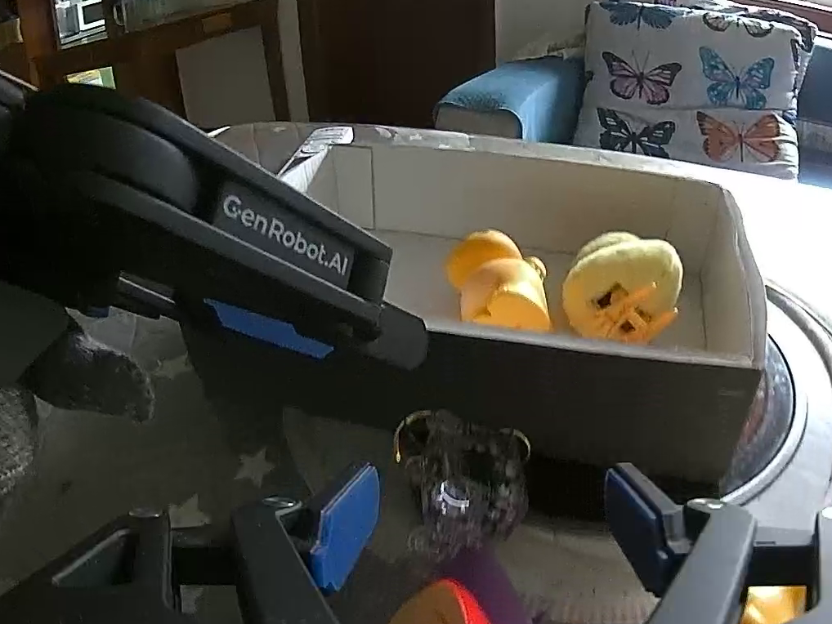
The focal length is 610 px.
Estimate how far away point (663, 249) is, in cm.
29.6
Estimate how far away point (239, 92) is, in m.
2.414
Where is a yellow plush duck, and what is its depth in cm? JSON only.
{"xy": [624, 280], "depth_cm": 29.3}
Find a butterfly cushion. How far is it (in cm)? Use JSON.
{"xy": [684, 84], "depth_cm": 145.3}
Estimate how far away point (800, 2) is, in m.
1.758
